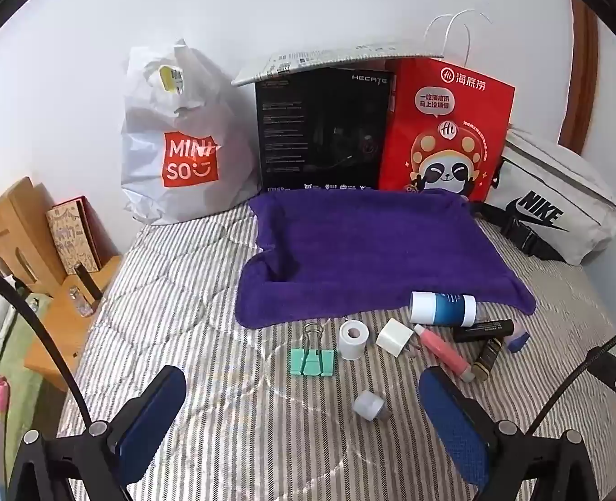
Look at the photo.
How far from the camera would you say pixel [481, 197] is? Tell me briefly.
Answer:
Pixel [481, 197] is at a depth of 481 millimetres.
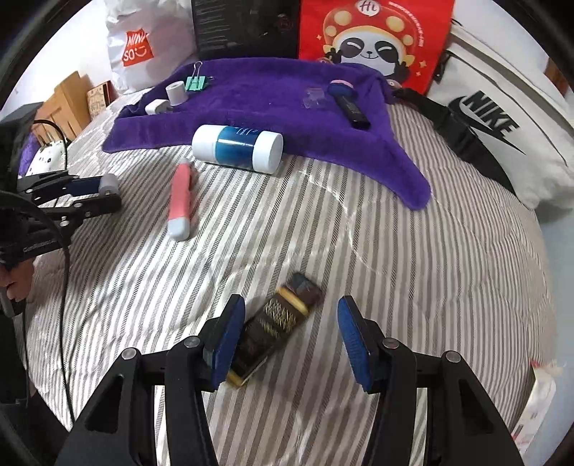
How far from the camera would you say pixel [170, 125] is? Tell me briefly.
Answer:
Pixel [170, 125] is at a depth of 182 millimetres.
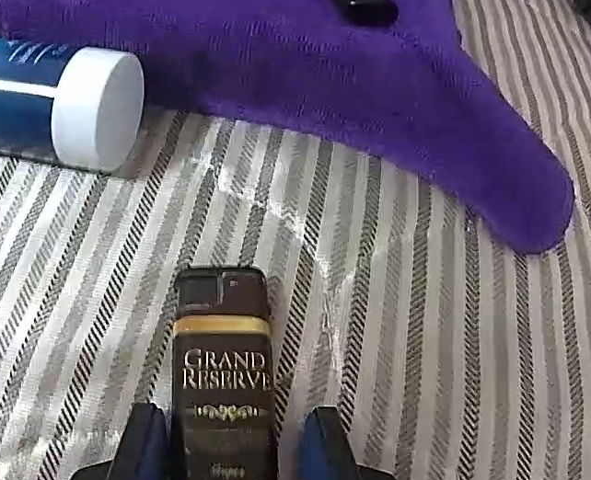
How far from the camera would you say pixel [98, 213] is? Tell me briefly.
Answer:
Pixel [98, 213] is at a depth of 154 millimetres.
